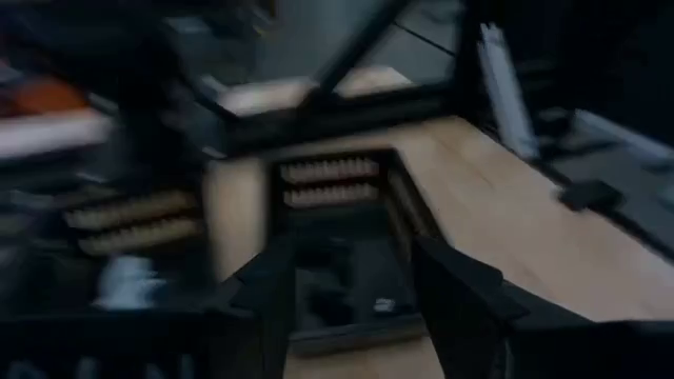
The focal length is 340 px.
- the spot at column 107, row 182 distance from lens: 30 centimetres
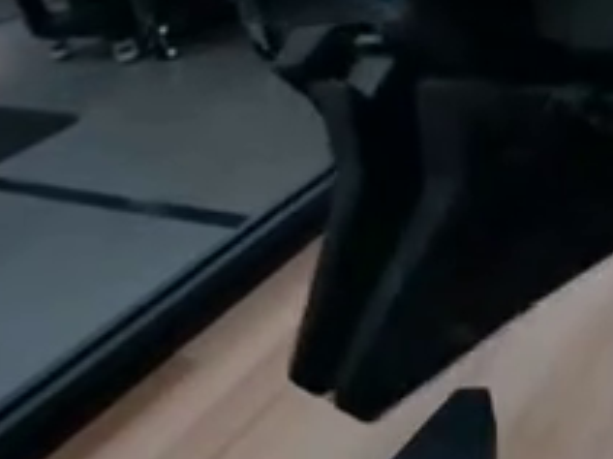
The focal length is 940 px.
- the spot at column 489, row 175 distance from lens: 19 centimetres
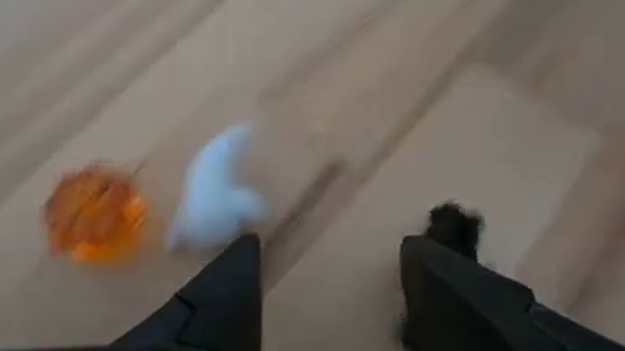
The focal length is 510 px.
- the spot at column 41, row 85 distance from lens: 14 centimetres
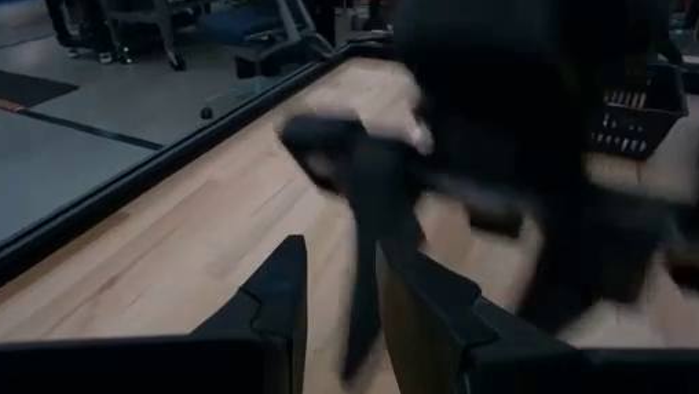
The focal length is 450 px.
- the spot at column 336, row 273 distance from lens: 30 centimetres
